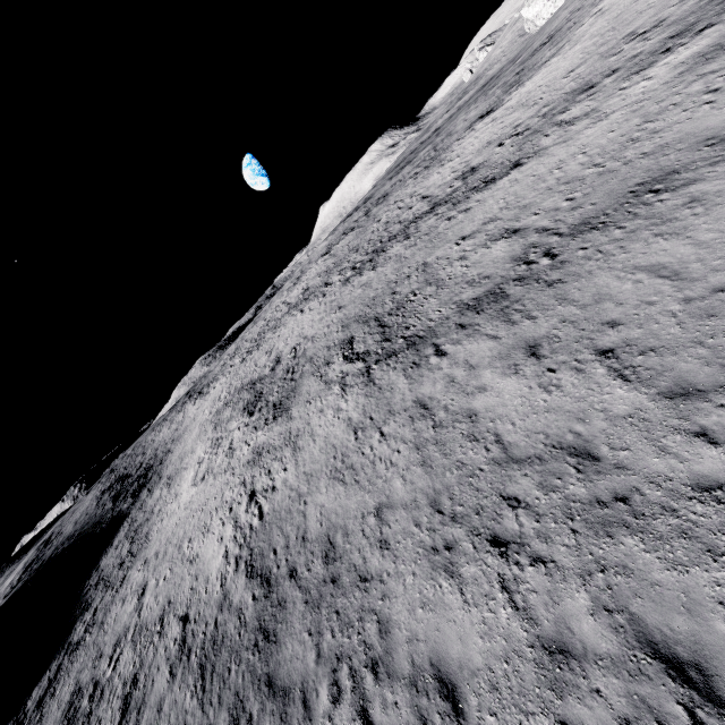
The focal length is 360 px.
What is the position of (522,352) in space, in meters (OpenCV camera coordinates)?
(5.31, -0.32, 12.02)

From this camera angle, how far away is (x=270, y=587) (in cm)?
1307

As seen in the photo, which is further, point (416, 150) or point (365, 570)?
point (416, 150)

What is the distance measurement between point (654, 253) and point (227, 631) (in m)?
19.0

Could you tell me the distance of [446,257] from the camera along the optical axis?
69.7 feet

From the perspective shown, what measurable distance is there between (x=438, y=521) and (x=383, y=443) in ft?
14.3

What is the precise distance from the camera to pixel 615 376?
30.3ft

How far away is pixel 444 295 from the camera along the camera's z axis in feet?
60.4

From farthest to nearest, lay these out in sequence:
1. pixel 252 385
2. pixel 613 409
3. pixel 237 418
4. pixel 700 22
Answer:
pixel 252 385 → pixel 237 418 → pixel 700 22 → pixel 613 409

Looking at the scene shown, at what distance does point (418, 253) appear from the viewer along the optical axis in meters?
25.3

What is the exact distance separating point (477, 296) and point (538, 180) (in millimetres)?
8321

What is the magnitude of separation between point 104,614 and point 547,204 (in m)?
35.7

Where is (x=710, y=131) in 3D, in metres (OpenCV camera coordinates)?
(11.86, -7.85, 12.34)

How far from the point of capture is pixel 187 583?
58.0ft

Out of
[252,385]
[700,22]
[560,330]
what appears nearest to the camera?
[560,330]

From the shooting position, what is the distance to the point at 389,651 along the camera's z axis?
28.3 ft

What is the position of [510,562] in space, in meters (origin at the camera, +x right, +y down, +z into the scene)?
(3.31, 4.47, 8.11)

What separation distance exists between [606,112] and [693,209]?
1112 centimetres

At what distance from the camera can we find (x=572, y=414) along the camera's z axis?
9.41 metres

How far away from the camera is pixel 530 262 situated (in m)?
15.0

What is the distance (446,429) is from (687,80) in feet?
58.3

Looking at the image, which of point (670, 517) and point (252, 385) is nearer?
point (670, 517)

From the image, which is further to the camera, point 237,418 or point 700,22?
point 237,418
